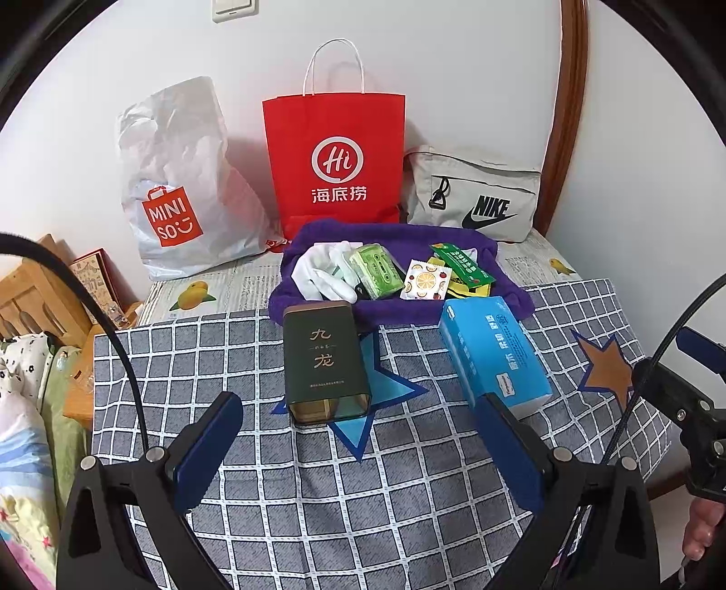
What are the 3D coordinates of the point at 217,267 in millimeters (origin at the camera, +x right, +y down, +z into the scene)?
(-261, -88, 462)

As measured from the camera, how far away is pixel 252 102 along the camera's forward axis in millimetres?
404

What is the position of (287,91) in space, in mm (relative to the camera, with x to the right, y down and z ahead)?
(-139, -442, 405)

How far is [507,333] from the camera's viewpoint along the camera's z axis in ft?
0.973

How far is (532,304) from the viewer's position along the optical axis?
0.403m

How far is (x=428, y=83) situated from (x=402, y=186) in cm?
26.2

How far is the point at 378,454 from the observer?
10.29 inches

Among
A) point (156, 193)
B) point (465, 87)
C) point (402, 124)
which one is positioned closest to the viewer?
point (156, 193)

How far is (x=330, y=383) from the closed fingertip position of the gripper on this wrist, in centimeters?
12.8

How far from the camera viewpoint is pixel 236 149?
470mm

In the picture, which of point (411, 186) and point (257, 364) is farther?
point (411, 186)

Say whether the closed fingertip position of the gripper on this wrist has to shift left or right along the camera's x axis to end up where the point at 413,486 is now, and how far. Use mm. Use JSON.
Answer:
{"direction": "right", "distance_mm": 55}

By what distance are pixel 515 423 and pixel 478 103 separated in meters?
0.700

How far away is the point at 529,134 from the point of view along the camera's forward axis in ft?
1.740

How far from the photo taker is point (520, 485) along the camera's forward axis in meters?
0.065

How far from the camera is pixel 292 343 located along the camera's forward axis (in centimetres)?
28.2

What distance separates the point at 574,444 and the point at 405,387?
23.7 cm

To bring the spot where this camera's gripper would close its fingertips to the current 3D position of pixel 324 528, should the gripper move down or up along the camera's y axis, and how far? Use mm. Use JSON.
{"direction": "down", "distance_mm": 162}

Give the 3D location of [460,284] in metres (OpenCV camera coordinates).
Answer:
(0.159, -0.048, 0.412)

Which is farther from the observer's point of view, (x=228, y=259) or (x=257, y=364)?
(x=228, y=259)

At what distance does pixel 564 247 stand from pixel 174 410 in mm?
989

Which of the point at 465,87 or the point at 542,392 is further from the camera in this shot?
the point at 465,87

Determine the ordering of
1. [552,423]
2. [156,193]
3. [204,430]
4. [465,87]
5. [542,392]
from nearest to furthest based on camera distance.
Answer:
1. [204,430]
2. [542,392]
3. [552,423]
4. [156,193]
5. [465,87]

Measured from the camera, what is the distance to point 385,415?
29.6cm

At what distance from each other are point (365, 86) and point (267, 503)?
2.264ft

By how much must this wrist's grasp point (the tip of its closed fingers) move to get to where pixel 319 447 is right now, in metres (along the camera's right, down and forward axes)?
(-0.041, 0.103, 0.136)
